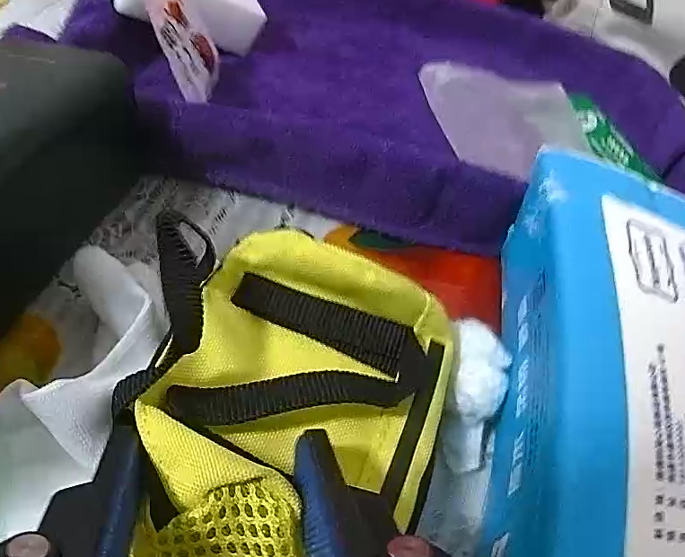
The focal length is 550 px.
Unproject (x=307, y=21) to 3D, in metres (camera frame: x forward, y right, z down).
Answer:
(0.337, -0.016, -0.169)

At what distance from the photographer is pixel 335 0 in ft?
1.111

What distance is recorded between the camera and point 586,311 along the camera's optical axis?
135mm

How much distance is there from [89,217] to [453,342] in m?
0.137

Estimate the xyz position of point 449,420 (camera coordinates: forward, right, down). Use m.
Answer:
(0.170, 0.035, 0.044)

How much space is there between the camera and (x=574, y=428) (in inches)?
4.49

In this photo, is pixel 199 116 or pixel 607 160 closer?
pixel 199 116

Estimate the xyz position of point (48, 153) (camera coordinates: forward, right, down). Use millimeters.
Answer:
(154, -91, -41)

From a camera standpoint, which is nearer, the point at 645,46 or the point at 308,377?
the point at 308,377

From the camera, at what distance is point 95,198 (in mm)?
190

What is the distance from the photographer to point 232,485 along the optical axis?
10.0cm

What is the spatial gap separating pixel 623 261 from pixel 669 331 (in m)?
0.024

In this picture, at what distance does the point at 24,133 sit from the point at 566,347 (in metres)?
0.164

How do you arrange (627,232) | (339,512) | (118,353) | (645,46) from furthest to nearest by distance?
1. (645,46)
2. (627,232)
3. (118,353)
4. (339,512)

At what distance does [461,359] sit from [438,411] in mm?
28

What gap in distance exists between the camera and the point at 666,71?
331 mm

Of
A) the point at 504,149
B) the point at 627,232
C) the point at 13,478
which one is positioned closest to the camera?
the point at 13,478

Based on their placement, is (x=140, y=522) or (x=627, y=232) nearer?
(x=140, y=522)

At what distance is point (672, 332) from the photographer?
133mm

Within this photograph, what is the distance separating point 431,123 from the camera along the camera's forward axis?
272mm

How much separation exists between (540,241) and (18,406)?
157 mm

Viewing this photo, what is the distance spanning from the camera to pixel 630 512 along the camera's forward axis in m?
0.100

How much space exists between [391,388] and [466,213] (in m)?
0.092
